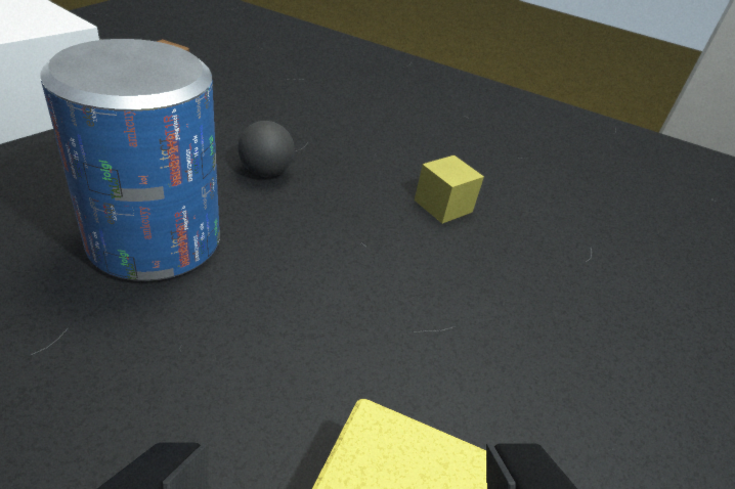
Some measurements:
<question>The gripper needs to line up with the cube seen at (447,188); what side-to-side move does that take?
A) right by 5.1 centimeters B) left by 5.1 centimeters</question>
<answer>A</answer>
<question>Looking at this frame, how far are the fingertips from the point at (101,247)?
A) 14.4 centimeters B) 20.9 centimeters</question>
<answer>B</answer>
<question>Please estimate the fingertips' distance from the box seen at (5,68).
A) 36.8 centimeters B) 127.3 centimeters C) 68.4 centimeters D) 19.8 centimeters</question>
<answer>A</answer>
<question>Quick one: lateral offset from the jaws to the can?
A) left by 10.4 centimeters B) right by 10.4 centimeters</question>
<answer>A</answer>
